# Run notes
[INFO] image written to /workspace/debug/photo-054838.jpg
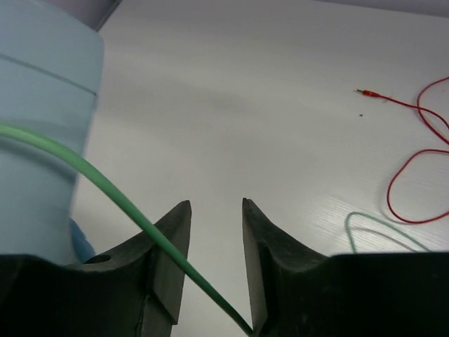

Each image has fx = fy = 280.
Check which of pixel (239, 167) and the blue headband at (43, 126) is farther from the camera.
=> pixel (239, 167)
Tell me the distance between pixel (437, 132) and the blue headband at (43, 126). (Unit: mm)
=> around 471 mm
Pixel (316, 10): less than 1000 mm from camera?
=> yes
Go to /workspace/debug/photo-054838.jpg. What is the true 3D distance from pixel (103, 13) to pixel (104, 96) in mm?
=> around 309 mm
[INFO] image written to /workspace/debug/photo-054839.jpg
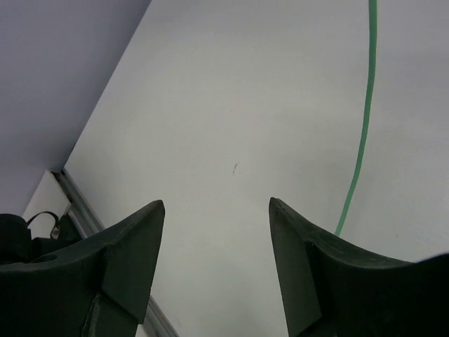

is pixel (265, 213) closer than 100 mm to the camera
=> no
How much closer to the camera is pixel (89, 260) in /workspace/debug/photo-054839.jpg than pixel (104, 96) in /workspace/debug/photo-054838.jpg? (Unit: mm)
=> 504 mm
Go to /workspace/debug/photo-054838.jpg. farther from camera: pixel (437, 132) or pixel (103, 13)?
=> pixel (103, 13)
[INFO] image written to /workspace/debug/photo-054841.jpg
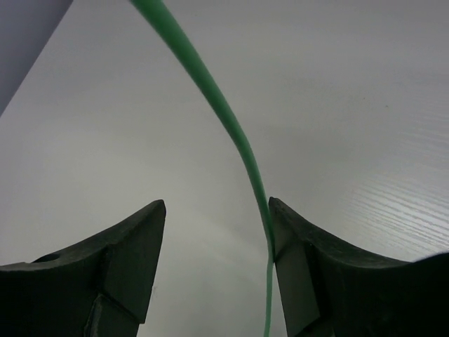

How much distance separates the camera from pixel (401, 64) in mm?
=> around 235 mm
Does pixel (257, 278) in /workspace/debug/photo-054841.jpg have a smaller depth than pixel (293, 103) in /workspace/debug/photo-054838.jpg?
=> yes
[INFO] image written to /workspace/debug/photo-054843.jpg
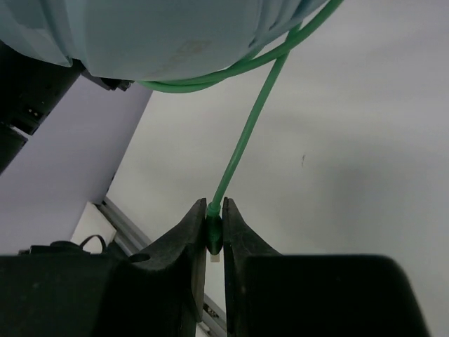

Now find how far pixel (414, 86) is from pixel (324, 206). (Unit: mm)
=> around 132 mm
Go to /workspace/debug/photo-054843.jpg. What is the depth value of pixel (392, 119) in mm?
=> around 244 mm
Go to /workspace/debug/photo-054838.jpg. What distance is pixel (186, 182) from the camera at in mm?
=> around 454 mm
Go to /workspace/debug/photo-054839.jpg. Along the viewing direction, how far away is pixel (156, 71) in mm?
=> around 492 mm
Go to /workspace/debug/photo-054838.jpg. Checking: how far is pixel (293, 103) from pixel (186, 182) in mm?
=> around 222 mm
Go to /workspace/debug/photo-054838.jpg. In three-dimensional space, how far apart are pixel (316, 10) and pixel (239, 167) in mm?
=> around 353 mm
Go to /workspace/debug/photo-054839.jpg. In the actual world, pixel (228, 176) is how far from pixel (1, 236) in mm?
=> around 313 mm
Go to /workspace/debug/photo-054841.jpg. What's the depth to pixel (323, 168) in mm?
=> around 233 mm
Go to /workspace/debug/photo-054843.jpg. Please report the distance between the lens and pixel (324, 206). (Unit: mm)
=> around 261 mm
